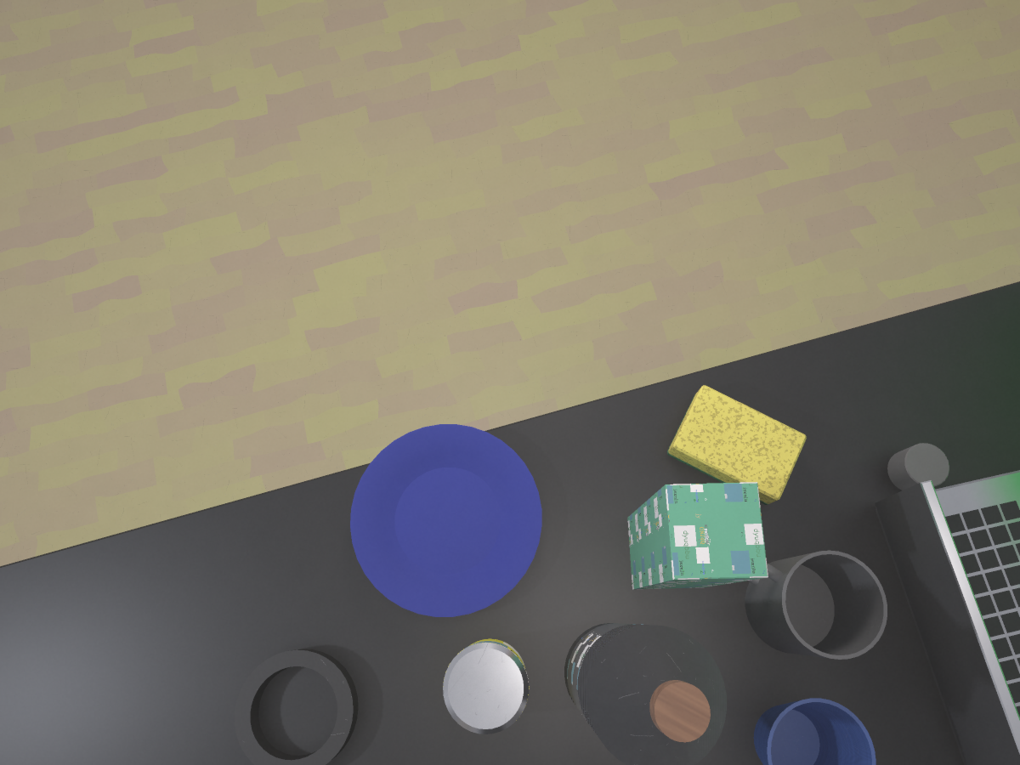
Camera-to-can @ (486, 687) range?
609mm
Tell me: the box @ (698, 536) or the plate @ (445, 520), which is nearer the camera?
the box
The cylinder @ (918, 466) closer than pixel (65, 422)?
yes
